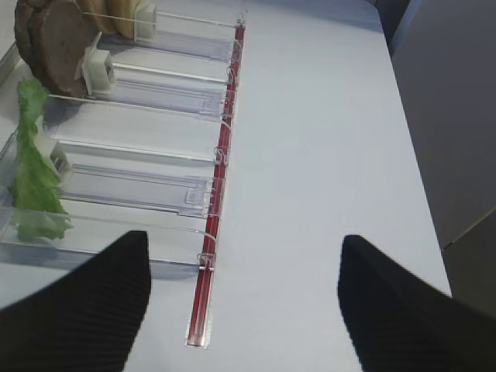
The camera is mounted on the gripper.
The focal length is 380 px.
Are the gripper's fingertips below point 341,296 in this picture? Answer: no
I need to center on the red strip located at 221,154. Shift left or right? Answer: left
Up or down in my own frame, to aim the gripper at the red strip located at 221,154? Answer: down
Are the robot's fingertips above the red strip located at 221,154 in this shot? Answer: no
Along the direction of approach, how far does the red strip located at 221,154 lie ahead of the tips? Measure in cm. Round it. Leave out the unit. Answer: 24
